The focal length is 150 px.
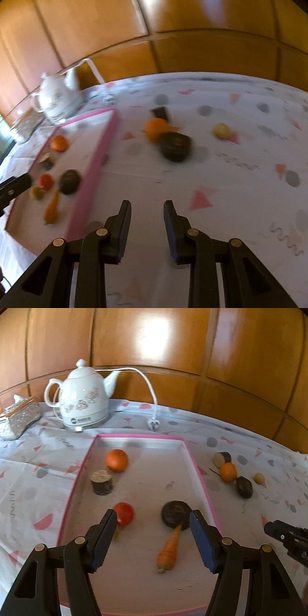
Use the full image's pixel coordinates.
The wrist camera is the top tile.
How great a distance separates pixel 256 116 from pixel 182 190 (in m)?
0.22

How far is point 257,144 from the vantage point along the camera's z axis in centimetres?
19.2

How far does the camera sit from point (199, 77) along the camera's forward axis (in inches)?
14.61

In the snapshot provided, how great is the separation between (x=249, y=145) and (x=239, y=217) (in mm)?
120

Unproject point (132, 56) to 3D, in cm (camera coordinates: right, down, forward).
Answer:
(-6.2, -31.4, 38.7)

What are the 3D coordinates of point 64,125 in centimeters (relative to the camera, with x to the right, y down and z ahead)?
(-23.3, -8.1, 32.8)

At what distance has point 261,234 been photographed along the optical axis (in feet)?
0.35

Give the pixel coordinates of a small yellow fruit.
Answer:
(221,130)

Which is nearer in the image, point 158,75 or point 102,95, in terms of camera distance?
point 158,75

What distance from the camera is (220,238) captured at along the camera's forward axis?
0.394 feet

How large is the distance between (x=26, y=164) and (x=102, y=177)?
0.33 metres

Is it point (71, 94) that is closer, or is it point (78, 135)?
point (78, 135)

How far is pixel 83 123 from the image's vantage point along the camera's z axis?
32.2 cm

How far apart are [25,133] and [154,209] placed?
2.200 feet

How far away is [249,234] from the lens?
113 mm

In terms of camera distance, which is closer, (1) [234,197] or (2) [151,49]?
(1) [234,197]

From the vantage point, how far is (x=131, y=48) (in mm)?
365

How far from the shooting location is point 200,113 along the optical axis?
0.878 feet

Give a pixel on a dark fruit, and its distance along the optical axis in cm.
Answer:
(175, 145), 19.3 cm
